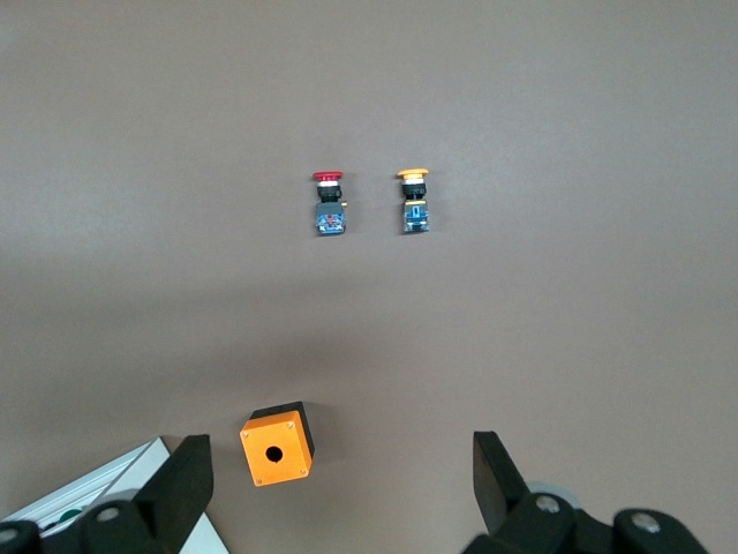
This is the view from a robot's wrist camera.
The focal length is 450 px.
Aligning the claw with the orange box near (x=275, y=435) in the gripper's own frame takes 10.9 cm to the left and 18.6 cm down.
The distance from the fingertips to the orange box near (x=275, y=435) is 44.2 cm.
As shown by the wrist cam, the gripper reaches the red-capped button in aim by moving up.
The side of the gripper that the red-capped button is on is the left.
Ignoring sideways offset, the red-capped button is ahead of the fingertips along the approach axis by 40.4 cm.
